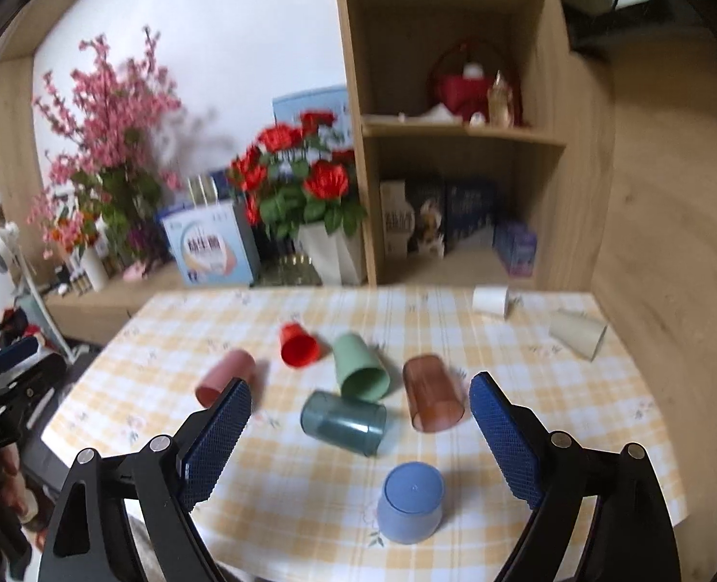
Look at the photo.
> What's the distance between the white cup located at x=491, y=301 and the blue cup located at x=410, y=501?
(1) 24.1 cm (2) 41.9 cm (3) 72.8 cm (4) 13.9 cm
2
> camera to the white cup located at x=491, y=301 distance pls
(1) 52.5 cm (2) 34.5 cm (3) 80.1 cm (4) 122.2 cm
1
> Next: the yellow checked cloth located at x=532, y=368 or the spot at pixel x=337, y=250, which is closer to the camera?
(1) the yellow checked cloth located at x=532, y=368 (2) the spot at pixel x=337, y=250
1
> What's the camera's distance to the cream cup located at x=578, y=332?
(1) 41.3 cm (2) 66.3 cm (3) 25.7 cm (4) 106.5 cm
1
> Say the depth of the spot at pixel x=463, y=285.
(1) 26.6 cm (2) 43.2 cm (3) 16.4 cm (4) 70.2 cm
4
> Give me the direct distance from the spot at pixel x=324, y=463 to the cream cup located at x=578, y=332.
(1) 100.1 cm (2) 45.7 cm (3) 219.3 cm
2
